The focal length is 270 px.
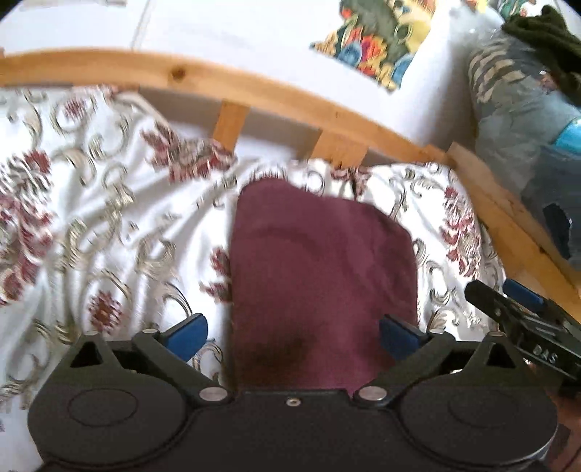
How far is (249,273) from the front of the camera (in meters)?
0.264

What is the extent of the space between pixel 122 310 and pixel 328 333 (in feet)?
0.590

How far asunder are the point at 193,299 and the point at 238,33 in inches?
17.10

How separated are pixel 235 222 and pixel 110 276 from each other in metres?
0.147

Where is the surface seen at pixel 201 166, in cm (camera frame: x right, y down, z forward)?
(-13.1, -11.9, 35.6)

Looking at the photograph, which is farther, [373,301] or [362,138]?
[362,138]

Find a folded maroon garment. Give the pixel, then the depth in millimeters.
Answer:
[320, 276], 270 millimeters

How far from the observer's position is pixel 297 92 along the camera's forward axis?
401mm

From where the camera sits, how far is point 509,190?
0.453 m

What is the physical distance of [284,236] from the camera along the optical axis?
284mm

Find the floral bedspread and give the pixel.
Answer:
(91, 232)

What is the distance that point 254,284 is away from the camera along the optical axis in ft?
0.836

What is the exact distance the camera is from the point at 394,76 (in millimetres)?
489

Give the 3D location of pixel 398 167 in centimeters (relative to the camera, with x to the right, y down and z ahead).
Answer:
(21.0, -16.6, 50.0)

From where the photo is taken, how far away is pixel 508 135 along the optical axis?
1.307 feet

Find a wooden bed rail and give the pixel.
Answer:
[254, 91]

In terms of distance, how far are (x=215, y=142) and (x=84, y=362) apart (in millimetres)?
387

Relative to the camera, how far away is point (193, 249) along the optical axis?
28.0cm

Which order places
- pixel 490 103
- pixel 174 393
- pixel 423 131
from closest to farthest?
pixel 174 393, pixel 490 103, pixel 423 131

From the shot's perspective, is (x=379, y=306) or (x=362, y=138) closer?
(x=379, y=306)
